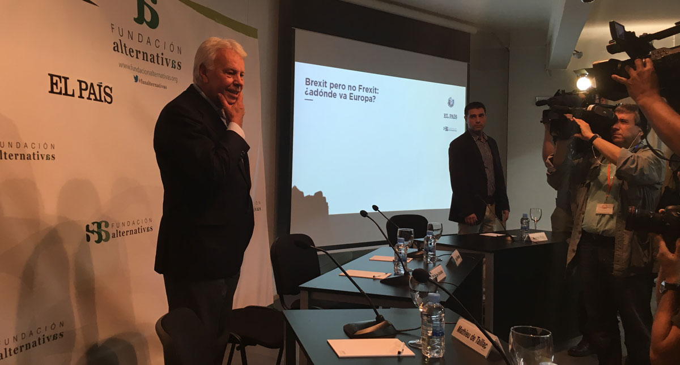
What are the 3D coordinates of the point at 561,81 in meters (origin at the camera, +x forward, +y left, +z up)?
(6.36, -3.03, 1.38)

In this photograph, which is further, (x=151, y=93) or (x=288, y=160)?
(x=288, y=160)

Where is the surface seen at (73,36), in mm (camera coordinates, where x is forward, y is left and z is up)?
(2141, 1225, 673)

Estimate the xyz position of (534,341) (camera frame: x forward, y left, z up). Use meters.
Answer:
(1.04, -0.43, -0.36)

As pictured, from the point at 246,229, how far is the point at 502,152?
543 centimetres

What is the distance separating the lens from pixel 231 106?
1.83 metres

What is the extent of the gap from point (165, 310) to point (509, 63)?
5.67m

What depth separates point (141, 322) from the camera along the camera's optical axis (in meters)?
2.51

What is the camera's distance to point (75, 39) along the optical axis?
215 cm

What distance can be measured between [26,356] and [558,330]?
321 cm

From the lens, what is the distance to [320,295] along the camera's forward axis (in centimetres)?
202

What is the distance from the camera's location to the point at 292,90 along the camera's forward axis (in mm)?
4160

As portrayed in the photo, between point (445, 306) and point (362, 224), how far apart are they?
268cm

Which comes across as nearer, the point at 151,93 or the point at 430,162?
the point at 151,93

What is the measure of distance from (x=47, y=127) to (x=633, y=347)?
3.23m

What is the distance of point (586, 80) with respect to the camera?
5398 millimetres

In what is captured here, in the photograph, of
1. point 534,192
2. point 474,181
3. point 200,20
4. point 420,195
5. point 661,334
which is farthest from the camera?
point 534,192

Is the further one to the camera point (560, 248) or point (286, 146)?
point (286, 146)

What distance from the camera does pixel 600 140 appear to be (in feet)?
8.98

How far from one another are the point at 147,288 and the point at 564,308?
112 inches

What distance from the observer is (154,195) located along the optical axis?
267cm

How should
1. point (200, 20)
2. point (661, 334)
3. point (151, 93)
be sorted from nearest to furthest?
point (661, 334)
point (151, 93)
point (200, 20)

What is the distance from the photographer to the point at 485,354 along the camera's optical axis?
1.23 meters
